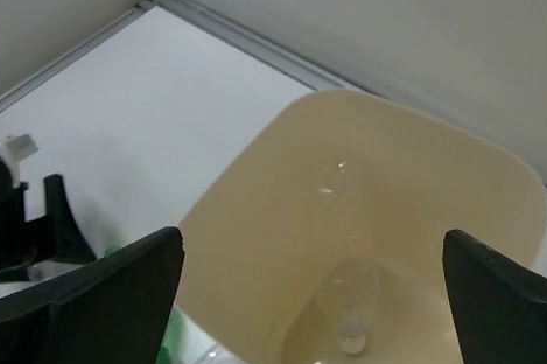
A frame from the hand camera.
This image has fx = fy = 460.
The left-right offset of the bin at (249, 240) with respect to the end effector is 5.8 centimetres to the left.
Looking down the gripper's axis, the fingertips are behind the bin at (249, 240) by 11.4 centimetres.
